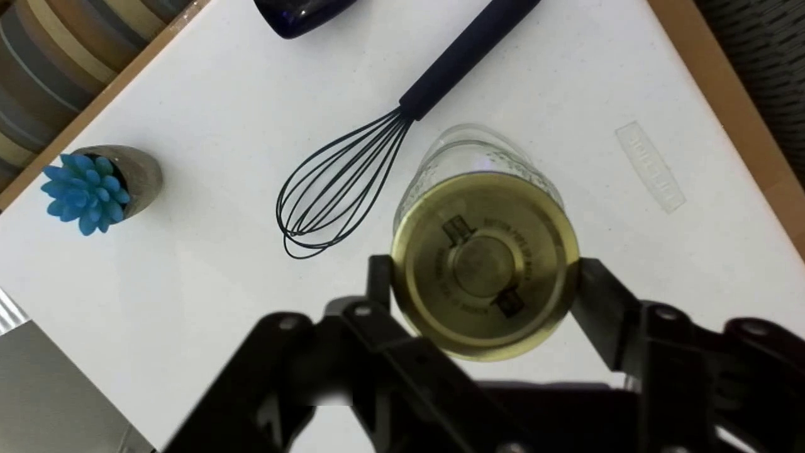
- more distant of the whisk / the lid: whisk
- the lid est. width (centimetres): 6
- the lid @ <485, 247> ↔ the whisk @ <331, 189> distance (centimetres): 25
